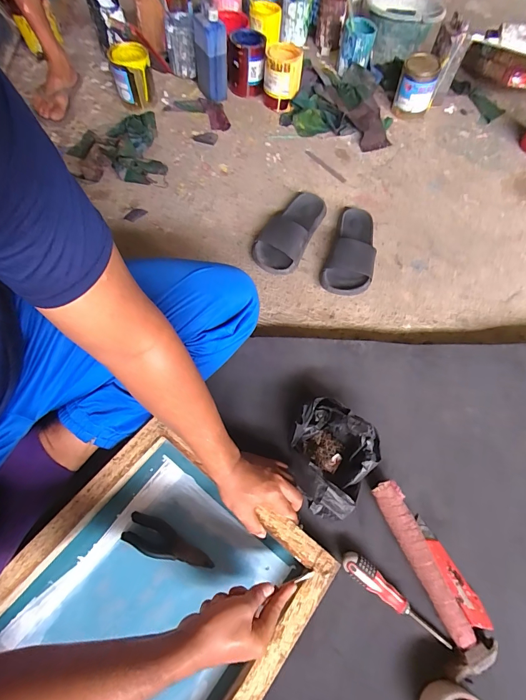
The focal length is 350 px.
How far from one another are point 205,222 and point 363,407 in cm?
58.1

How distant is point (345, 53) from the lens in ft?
3.67

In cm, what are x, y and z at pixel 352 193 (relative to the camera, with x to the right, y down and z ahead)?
(25.0, -43.6, 98.4)

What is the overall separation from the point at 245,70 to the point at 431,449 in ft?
3.70

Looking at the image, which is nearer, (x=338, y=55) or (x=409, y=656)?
(x=409, y=656)

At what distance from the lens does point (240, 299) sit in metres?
0.59

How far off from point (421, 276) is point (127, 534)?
824 mm

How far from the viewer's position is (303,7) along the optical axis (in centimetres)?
110.0

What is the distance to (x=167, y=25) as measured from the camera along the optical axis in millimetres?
963

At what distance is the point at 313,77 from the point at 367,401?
1.00 m

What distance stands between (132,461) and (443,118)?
53.61 inches

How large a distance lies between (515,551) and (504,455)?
0.508 feet

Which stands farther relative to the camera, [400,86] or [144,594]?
[400,86]

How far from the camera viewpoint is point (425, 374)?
2.322ft

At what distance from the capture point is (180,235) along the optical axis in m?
0.86

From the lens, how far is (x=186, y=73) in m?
1.05

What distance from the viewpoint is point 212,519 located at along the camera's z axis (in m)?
0.57

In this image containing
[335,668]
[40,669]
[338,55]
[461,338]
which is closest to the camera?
[40,669]

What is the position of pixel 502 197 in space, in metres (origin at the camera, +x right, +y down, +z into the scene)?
(0.679, -0.433, 1.001)

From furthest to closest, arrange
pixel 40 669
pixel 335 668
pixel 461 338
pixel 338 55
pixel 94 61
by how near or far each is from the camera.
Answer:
pixel 338 55, pixel 94 61, pixel 461 338, pixel 335 668, pixel 40 669

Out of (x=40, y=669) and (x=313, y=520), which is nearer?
(x=40, y=669)

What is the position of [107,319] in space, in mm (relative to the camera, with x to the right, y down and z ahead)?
(-152, -29, 343)

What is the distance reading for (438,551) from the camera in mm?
558
